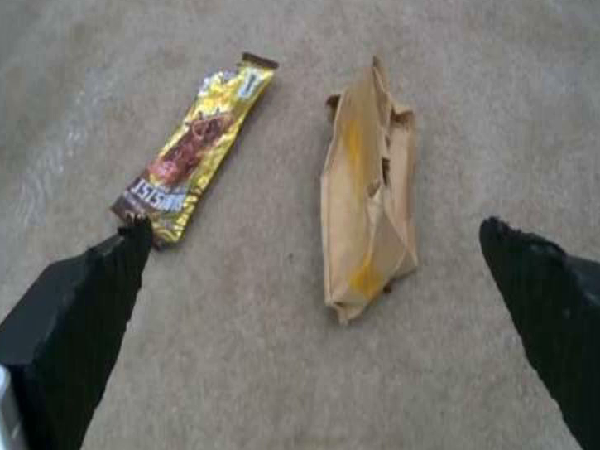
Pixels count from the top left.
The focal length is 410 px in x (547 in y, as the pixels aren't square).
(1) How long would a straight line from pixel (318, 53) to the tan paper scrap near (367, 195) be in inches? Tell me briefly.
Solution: Around 9.4 inches.
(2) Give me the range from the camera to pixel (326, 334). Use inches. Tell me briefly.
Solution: About 13.2 inches.
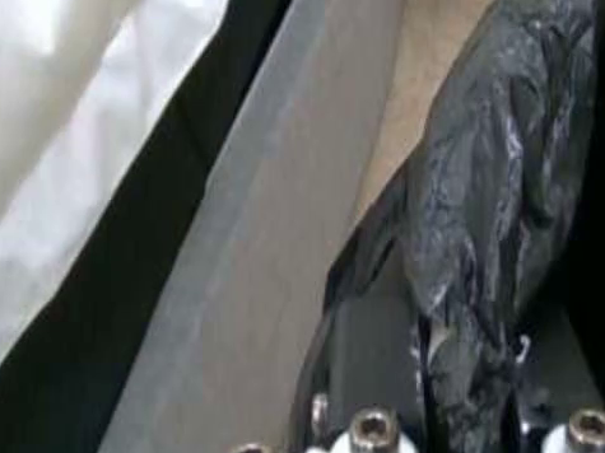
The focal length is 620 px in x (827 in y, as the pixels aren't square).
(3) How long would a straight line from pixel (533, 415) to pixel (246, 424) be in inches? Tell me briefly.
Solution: Around 17.7 inches.
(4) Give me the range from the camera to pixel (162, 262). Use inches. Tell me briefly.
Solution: About 19.2 inches.
